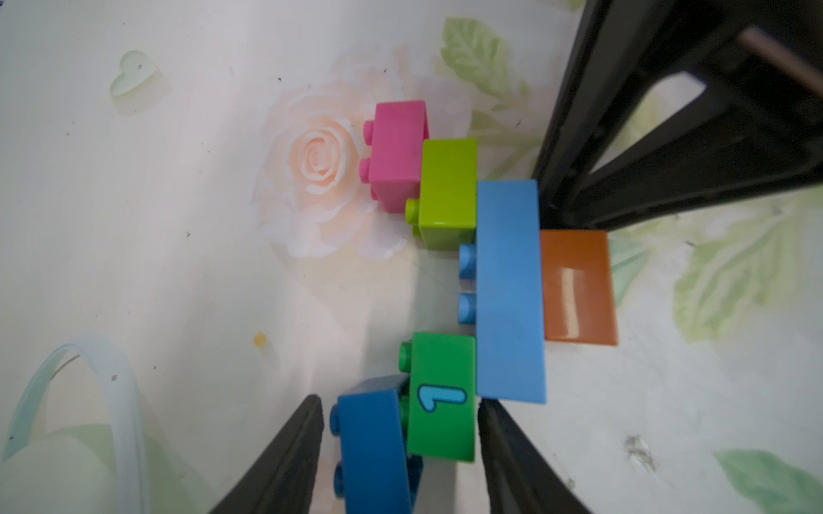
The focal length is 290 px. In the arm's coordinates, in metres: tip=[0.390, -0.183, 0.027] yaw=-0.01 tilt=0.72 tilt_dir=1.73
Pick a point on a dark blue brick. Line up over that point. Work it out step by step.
Dark blue brick: pixel (372, 445)
Going straight down, the gripper lands at: (403, 411)
Gap right in the picture ≈ -0.009 m
Gap up in the picture ≈ -0.007 m
Picture right, in the arm's axes = (cos(yaw), sin(yaw)) = (cos(-0.01), sin(-0.01)) = (1.000, -0.010)
Picture up, in the arm's axes = (-sin(yaw), cos(yaw)) = (0.010, 1.000)
Move = gap right × picture right + gap up × picture up = -0.009 × (1.000, -0.010) + (-0.007) × (0.010, 1.000) = (-0.009, -0.007) m
Goal = tip + move = (0.390, -0.183) + (-0.009, -0.007) = (0.381, -0.190) m
Length of the move = √((-0.009)² + (-0.007)²) = 0.011 m
Already lined up (within 0.02 m)? 0.011 < 0.02, so yes
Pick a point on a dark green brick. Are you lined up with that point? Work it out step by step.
Dark green brick: pixel (441, 395)
Going straight down, the gripper lands at: (403, 411)
Gap right in the picture ≈ 0.013 m
Gap up in the picture ≈ 0.007 m
Picture right, in the arm's axes = (cos(yaw), sin(yaw)) = (cos(-0.01), sin(-0.01)) = (1.000, -0.010)
Picture up, in the arm's axes = (-sin(yaw), cos(yaw)) = (0.010, 1.000)
Move = gap right × picture right + gap up × picture up = 0.013 × (1.000, -0.010) + 0.007 × (0.010, 1.000) = (0.013, 0.007) m
Goal = tip + move = (0.390, -0.183) + (0.013, 0.007) = (0.403, -0.176) m
Length of the move = √(0.013² + 0.007²) = 0.015 m
Lined up (within 0.02 m)? 0.015 < 0.02, so yes
